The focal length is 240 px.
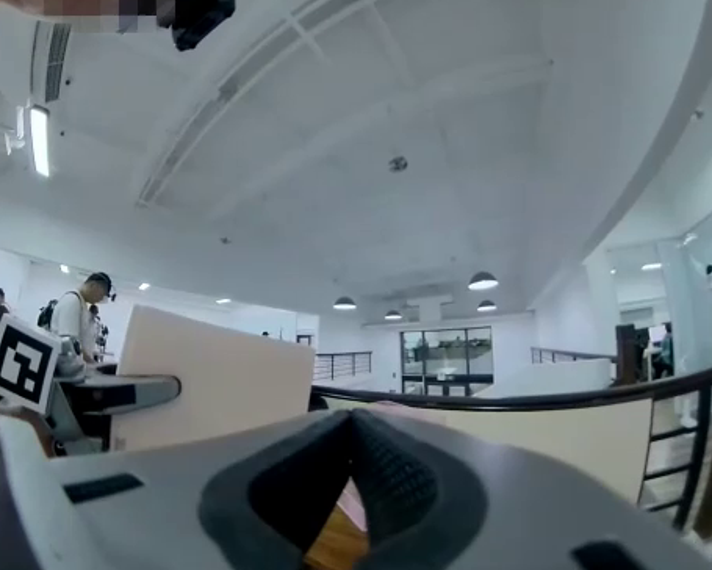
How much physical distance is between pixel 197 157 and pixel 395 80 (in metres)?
2.683

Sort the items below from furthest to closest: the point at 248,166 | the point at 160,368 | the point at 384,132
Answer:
the point at 248,166, the point at 384,132, the point at 160,368

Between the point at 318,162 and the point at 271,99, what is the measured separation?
1098mm

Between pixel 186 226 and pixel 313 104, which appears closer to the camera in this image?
pixel 313 104

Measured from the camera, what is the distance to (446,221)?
4376mm

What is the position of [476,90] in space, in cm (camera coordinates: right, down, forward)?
(126.3, -204.2, 191.0)

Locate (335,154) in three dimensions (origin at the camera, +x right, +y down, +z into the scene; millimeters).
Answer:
(-270, -1759, 2937)

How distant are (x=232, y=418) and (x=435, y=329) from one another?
8104 mm

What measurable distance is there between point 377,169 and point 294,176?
1237mm

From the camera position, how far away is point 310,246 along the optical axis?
17.819 feet

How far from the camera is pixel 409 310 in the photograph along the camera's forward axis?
25.609ft

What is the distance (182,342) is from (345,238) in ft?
16.487

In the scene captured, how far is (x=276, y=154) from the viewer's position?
286.2 cm

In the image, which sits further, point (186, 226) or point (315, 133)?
point (186, 226)

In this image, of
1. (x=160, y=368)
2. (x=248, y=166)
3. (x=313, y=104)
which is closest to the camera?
(x=160, y=368)

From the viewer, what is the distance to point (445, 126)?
2429 millimetres

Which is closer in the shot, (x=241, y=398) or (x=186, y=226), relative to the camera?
(x=241, y=398)

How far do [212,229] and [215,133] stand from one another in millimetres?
2294

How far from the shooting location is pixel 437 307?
705.5cm

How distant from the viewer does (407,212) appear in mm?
4188

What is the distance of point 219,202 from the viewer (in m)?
3.747

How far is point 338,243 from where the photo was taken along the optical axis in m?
5.291

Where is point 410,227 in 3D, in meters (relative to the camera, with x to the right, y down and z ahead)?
(1.106, -1.155, 4.637)
